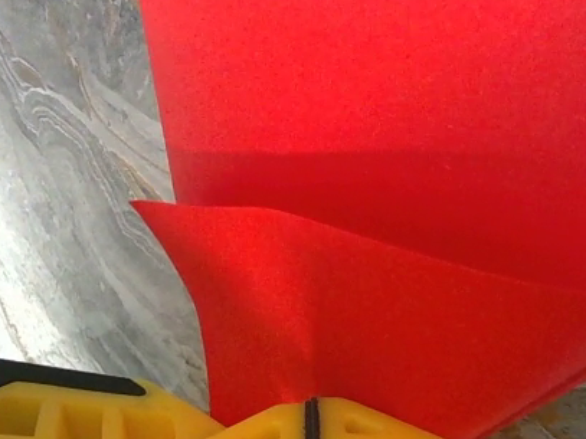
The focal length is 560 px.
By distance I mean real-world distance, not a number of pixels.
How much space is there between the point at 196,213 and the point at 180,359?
0.148ft

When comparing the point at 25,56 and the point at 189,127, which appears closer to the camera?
the point at 189,127

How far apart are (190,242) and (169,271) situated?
0.022 m

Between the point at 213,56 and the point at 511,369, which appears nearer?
the point at 511,369

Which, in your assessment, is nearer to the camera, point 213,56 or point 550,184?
point 550,184

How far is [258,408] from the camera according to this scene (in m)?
0.110

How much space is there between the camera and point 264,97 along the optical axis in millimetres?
85

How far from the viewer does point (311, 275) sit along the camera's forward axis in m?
0.085

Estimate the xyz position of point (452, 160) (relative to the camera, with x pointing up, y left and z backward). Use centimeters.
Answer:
(0.7, -1.9, -6.8)

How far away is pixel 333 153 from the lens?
0.080 m

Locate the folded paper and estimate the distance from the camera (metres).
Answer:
[462,117], 0.066 metres

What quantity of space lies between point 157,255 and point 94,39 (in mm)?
48

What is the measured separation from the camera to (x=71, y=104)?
5.24 inches

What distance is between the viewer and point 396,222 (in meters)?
0.075

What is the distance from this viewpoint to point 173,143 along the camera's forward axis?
4.23 inches

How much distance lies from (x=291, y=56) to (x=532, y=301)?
4.6 cm

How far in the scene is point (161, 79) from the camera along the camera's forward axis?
10.4 centimetres

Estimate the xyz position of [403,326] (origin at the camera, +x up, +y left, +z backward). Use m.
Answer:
(-0.014, -0.015, -0.076)
